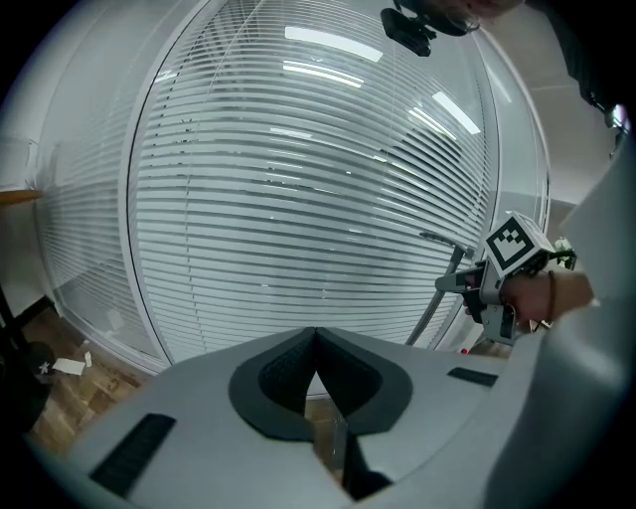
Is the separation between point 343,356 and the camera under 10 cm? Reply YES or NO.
YES
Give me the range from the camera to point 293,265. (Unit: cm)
32.5 cm
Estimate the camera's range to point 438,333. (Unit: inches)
21.3 in
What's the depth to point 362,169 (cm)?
28.2 cm
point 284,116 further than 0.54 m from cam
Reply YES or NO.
NO
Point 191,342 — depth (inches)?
13.6 in
